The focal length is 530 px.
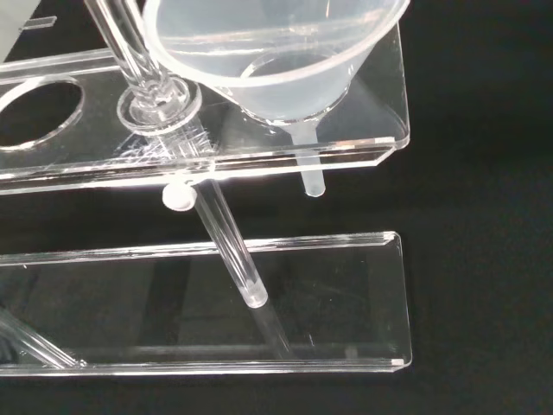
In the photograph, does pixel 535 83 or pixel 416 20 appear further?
pixel 416 20

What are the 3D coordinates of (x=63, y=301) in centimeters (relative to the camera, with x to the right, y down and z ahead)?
(-15.9, 6.9, 39.2)

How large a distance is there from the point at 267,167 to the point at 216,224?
0.097 meters

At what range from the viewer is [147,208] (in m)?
0.433

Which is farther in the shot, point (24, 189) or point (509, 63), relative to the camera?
point (509, 63)

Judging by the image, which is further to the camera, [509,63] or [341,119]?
[509,63]

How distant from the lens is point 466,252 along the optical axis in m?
0.357

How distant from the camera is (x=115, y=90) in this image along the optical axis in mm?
228

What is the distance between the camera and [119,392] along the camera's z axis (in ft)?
1.122

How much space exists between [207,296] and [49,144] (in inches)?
7.24

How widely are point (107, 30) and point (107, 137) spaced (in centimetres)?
4.1

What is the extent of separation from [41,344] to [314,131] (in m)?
0.284

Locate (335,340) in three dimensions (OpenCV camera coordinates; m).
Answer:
(0.036, 0.084, 0.335)

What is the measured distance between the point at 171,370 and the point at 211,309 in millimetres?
46

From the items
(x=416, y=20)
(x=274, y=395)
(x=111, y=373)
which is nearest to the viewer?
(x=274, y=395)

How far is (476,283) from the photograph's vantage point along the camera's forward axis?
0.343 metres

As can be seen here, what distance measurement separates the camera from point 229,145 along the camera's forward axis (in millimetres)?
197

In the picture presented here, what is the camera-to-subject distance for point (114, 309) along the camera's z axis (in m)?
0.379

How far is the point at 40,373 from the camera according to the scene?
360mm

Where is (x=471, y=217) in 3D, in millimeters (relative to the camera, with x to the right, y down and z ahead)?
(135, 6, 373)

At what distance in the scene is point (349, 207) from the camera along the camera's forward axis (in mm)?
398

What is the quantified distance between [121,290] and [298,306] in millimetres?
133

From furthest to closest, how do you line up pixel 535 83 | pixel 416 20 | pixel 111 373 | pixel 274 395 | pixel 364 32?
pixel 416 20
pixel 535 83
pixel 111 373
pixel 274 395
pixel 364 32
